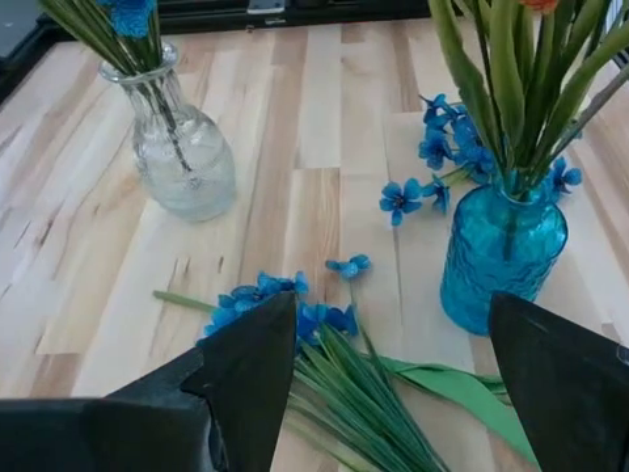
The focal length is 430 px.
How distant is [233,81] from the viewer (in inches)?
20.25

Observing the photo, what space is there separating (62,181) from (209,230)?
17.2 centimetres

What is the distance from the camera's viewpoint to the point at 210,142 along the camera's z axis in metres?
0.33

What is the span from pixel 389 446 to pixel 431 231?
0.17 meters

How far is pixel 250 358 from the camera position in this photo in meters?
0.07

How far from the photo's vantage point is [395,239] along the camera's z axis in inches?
13.19

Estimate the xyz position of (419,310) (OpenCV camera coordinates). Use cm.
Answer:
(7.4, 5.2, 29.2)

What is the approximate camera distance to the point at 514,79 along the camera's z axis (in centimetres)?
14.6

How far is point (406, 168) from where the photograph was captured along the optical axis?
38.7 centimetres

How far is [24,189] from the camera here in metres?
0.43

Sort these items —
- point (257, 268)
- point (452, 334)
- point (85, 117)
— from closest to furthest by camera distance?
point (452, 334) → point (257, 268) → point (85, 117)

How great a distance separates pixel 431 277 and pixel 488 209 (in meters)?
0.10

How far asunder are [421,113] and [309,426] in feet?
1.07

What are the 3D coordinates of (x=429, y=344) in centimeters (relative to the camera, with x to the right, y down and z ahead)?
(7.6, 7.2, 27.5)

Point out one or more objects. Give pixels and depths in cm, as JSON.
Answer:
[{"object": "blue vase", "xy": [503, 256], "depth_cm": 21.7}]

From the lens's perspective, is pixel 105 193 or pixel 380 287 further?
pixel 105 193

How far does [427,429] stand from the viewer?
9.53 inches

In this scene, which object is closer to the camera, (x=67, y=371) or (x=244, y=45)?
(x=67, y=371)
